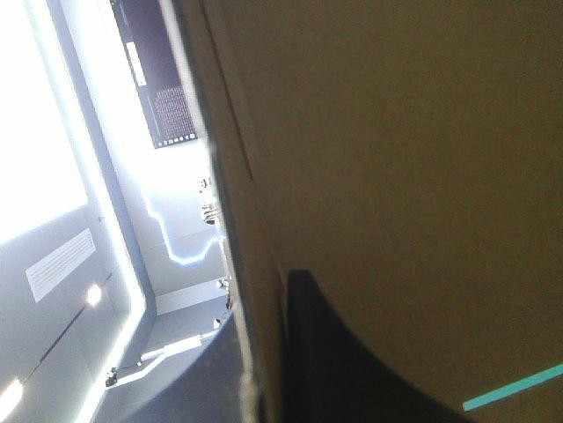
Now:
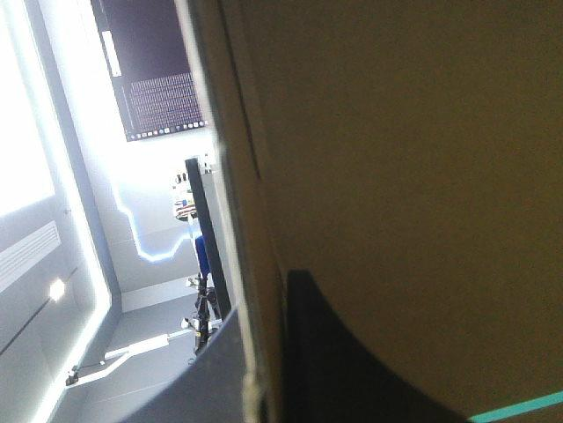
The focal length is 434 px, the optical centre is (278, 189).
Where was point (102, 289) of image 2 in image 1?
[137, 293]
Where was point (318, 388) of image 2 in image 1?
on the gripper
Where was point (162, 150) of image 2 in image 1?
[188, 155]
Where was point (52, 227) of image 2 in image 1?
[87, 235]
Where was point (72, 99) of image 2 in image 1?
[101, 110]
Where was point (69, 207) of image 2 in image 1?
[102, 214]
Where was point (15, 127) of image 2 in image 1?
[48, 140]
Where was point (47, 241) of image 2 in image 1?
[83, 247]
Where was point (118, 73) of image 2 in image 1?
[143, 83]
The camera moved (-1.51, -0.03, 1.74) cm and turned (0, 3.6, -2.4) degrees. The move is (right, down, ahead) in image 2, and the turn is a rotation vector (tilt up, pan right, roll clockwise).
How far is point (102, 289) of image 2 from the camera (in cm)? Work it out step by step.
In image 1: (137, 293)
Lens distortion: small
Without the rotation = (137, 293) rotated by (0, -3.6, 2.4) degrees = (102, 289)
Disparity in x = 102 - 102 = 0 px, too small to triangulate
Estimated depth ≈ 343.3 cm
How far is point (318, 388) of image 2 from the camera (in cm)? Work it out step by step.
In image 1: it moves with the camera, so can't triangulate
Estimated depth ≈ 6.7 cm
